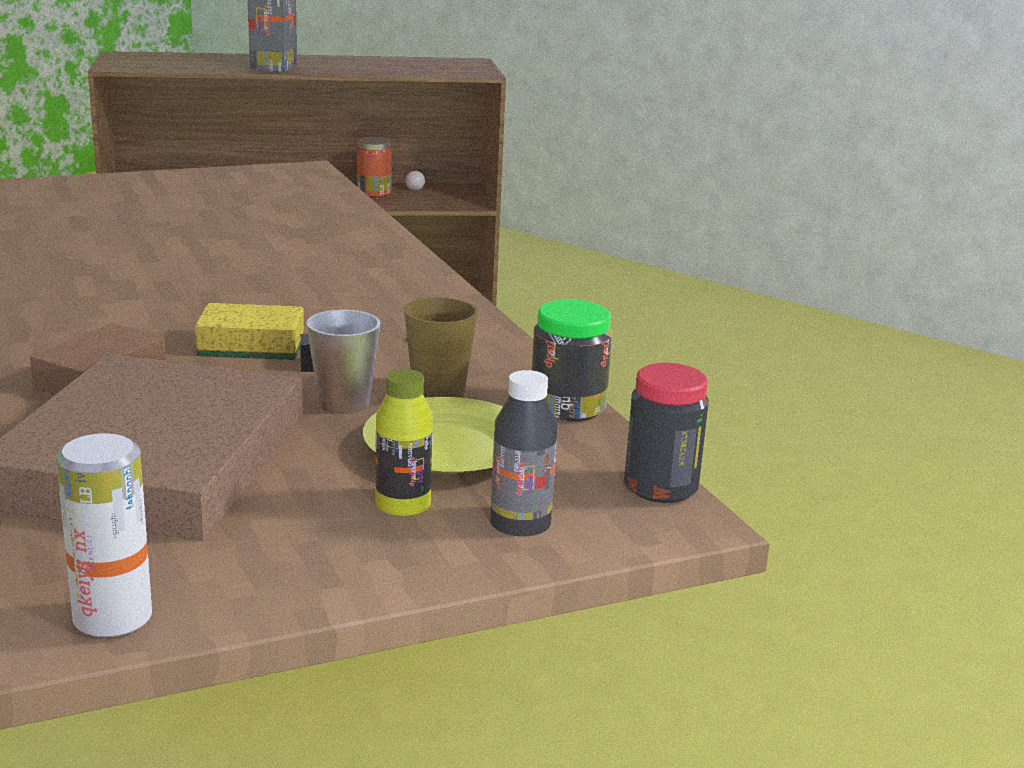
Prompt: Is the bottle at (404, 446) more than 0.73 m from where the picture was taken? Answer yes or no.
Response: yes

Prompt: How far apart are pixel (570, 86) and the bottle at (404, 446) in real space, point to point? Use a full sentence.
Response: The estimated distance from the bottle at (404, 446) to pixel (570, 86) is 3.42 m.

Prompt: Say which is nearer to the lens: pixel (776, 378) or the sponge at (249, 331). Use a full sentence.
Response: Between pixel (776, 378) and the sponge at (249, 331), the one closer to the camera is the sponge at (249, 331).

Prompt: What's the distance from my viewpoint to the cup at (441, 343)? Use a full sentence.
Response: Along the camera's viewing axis, the cup at (441, 343) is 1.25 m out.

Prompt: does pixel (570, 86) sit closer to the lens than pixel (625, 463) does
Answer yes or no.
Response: no

